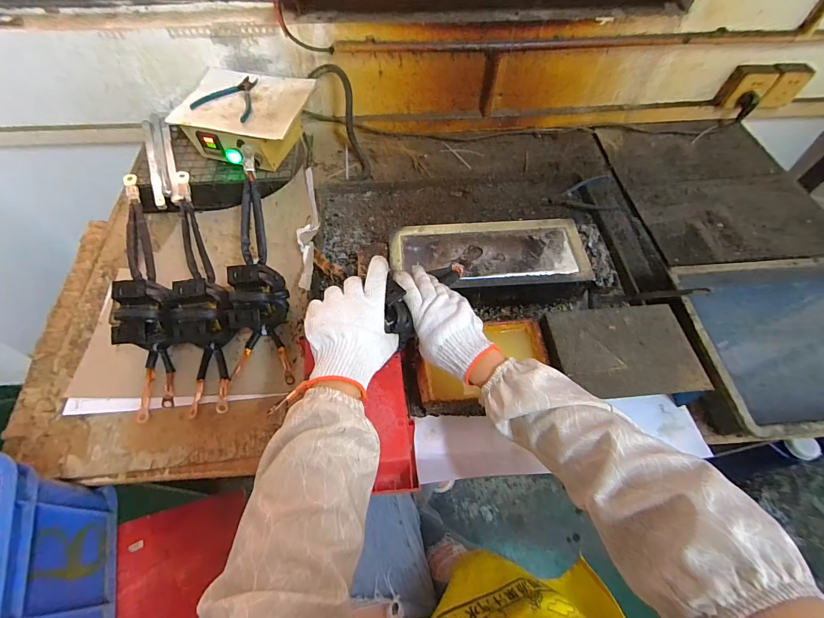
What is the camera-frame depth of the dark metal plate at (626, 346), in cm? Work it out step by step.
Edge pixels: (550, 360), (694, 350)
Actual size across the view ≈ 21.3 cm
Apparent size = √((694 - 550)² + (360 - 350)²) = 144 px
Focal length ≈ 380 px
Distance = focal length · actual size / apparent size = 380 · 21.3 / 144 = 56.2 cm
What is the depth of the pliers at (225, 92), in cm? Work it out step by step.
Edge pixels: (190, 103), (248, 118)
Actual size across the view ≈ 12.6 cm
Apparent size = √((248 - 190)² + (118 - 103)²) = 60 px
Distance = focal length · actual size / apparent size = 380 · 12.6 / 60 = 79.8 cm
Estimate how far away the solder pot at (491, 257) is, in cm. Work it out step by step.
Edge pixels: (389, 260), (585, 249)
Actual size across the view ≈ 35.6 cm
Apparent size = √((585 - 389)² + (260 - 249)²) = 196 px
Distance = focal length · actual size / apparent size = 380 · 35.6 / 196 = 69.0 cm
